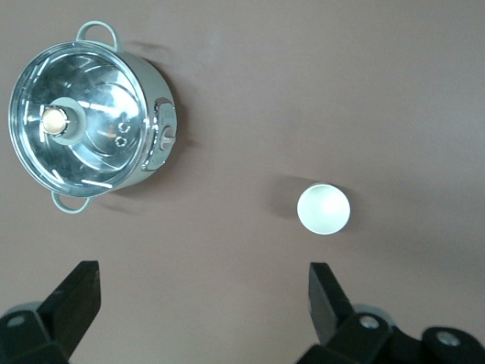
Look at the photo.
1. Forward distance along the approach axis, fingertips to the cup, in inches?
~15.1 in
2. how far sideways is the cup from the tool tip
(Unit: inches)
6.2 in right
